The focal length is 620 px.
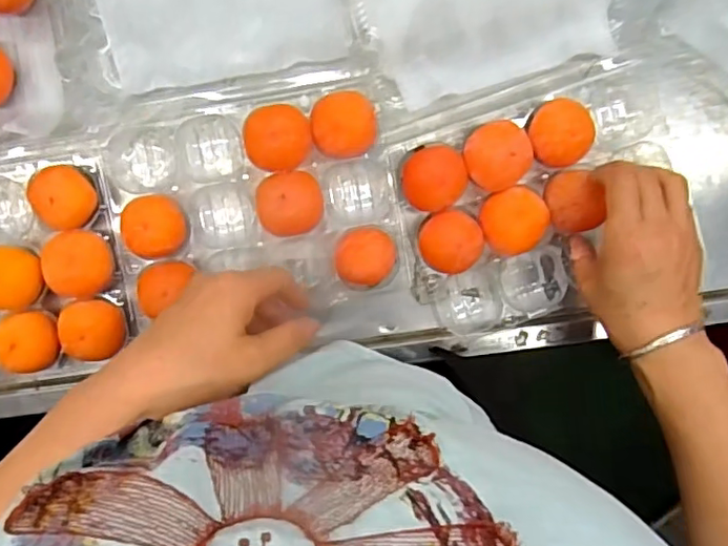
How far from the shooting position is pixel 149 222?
0.473 metres

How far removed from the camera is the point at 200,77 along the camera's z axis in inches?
19.11

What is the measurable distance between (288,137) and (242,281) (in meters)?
0.152

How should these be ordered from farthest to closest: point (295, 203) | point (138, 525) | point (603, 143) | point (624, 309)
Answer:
point (603, 143), point (295, 203), point (624, 309), point (138, 525)

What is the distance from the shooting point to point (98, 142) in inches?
19.14

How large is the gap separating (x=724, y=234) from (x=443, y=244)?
0.710 m

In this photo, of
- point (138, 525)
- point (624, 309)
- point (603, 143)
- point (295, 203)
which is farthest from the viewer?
point (603, 143)

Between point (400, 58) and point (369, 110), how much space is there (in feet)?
0.148

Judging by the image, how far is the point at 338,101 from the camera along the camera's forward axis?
1.535 feet

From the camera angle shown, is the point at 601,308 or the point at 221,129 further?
the point at 221,129

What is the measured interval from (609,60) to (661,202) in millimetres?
133

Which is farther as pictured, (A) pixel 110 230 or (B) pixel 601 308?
(A) pixel 110 230

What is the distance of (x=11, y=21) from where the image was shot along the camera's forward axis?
48.0cm

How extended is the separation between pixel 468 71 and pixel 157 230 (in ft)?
0.886

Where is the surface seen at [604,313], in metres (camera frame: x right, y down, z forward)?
(0.169, 0.028, 0.434)

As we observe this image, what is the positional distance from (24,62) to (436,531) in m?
0.477

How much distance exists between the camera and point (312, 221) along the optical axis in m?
0.485

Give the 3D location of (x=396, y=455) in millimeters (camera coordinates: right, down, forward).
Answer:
(12, 69, 233)

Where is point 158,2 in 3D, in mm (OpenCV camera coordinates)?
(-162, -213, 485)

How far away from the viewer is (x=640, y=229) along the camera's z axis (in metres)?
0.417

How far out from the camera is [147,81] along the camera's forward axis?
47.9cm

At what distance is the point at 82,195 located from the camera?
18.83 inches

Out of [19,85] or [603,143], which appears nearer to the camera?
[19,85]
